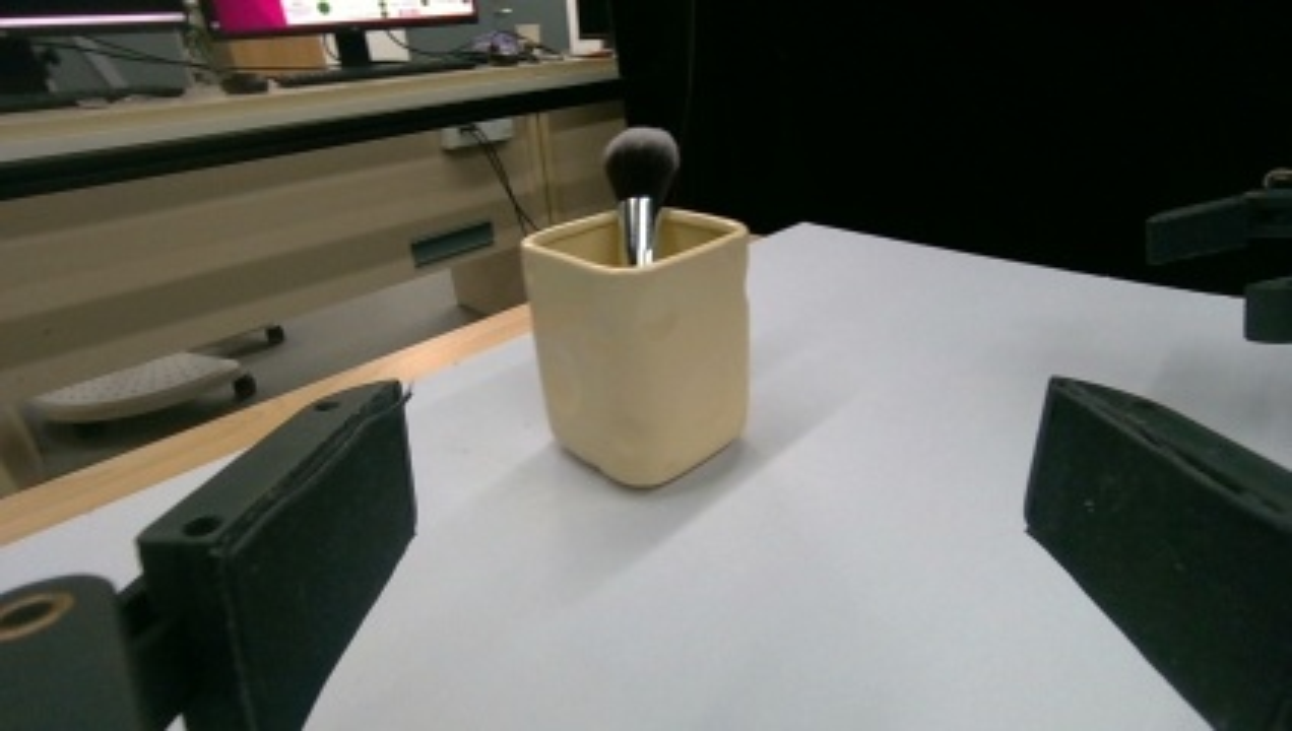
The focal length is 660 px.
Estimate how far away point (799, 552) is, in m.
0.265
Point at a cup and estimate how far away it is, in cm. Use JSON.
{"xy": [638, 327], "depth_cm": 26.0}
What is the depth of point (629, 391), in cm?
27.4
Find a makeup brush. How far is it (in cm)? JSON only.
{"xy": [638, 159], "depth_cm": 31.1}
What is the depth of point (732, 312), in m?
0.292
